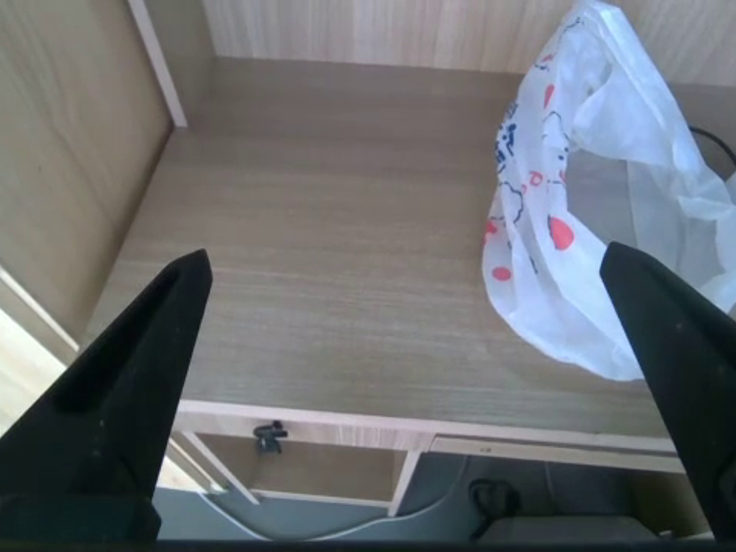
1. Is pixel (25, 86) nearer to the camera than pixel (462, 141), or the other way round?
Pixel (25, 86).
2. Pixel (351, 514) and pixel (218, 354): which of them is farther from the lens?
Pixel (351, 514).
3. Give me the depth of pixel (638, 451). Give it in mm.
Around 437 millimetres.
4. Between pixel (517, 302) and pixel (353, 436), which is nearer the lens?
Pixel (517, 302).
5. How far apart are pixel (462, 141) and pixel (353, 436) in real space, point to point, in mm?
Around 344 millimetres.
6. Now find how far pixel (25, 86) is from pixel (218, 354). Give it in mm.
Around 245 millimetres.
